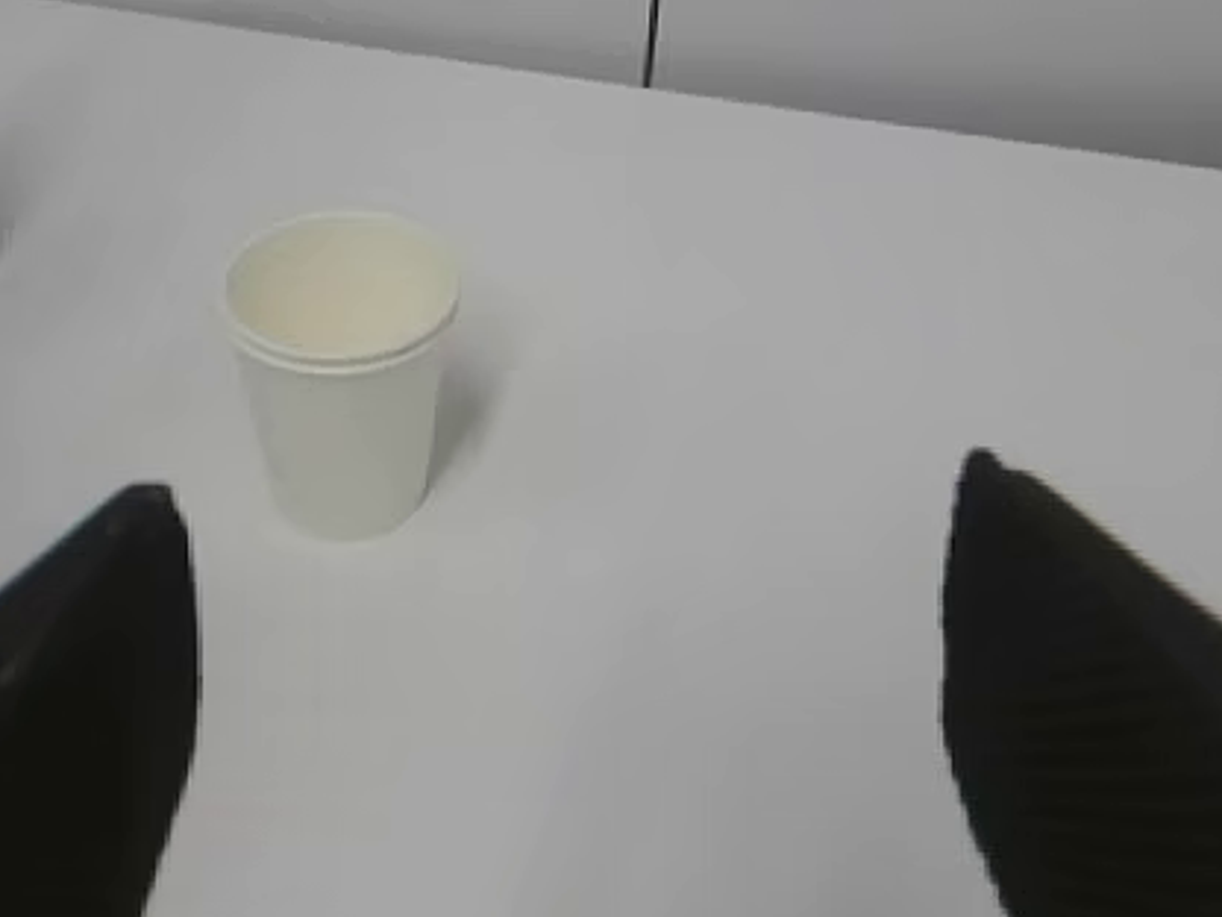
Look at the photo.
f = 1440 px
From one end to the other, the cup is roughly 0.108 metres.
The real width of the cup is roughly 0.064 metres.
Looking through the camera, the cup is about 0.420 metres away.
